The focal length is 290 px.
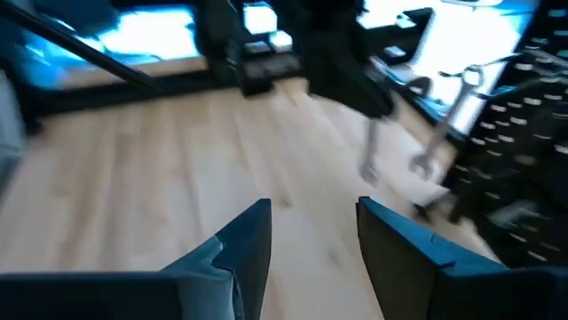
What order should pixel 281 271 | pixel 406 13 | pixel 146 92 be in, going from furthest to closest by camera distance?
pixel 146 92, pixel 281 271, pixel 406 13

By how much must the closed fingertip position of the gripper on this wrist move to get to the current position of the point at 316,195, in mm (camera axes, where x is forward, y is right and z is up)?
(322, 30, -32)

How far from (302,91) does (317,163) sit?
220mm

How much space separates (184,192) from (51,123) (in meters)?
0.336

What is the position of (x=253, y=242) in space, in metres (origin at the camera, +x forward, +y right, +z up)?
(0.072, -0.009, -0.020)

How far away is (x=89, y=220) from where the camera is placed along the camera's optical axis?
0.395m

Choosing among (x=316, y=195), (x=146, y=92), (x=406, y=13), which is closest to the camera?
(x=406, y=13)

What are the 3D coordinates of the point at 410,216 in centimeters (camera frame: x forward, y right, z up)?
(40.7, 17.2, -7.8)

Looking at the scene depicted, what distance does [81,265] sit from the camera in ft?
1.150

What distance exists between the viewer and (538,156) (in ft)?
0.714

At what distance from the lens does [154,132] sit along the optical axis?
526 millimetres

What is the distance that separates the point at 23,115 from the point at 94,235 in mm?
313

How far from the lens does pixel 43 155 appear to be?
0.482m

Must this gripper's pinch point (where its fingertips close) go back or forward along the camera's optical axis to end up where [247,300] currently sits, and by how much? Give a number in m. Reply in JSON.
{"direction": "back", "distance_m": 0.040}

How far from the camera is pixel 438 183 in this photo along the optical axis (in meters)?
0.419

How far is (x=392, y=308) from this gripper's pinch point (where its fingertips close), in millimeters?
42

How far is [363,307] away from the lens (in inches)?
12.68

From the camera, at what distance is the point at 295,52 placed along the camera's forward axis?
238 mm

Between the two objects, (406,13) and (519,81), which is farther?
(519,81)

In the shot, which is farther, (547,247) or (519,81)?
(519,81)

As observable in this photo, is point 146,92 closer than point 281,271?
No

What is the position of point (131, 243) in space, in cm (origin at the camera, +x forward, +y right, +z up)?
(37.2, -20.6, -10.7)

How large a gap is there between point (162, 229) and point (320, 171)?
0.815ft

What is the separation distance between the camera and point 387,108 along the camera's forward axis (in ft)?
0.673

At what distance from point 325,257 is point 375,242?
0.294 metres

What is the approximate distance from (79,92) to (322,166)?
0.522 meters

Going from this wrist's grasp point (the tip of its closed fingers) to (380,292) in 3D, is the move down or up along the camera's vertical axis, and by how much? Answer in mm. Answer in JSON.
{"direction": "down", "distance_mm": 21}
